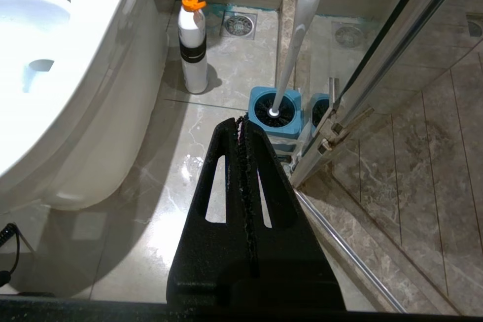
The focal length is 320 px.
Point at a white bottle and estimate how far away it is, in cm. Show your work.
Pixel: (192, 42)
Opposite edges: (179, 44), (205, 43)
Apparent size = sqrt((205 - 179)^2 + (44 - 43)^2) = 26 px
Real size: about 5.5 cm
Depth = focal length * real size / apparent size = 320 * 5.5 / 26 = 67.7 cm
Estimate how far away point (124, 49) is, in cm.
46.8
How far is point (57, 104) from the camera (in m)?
0.35
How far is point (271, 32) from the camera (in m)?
0.88
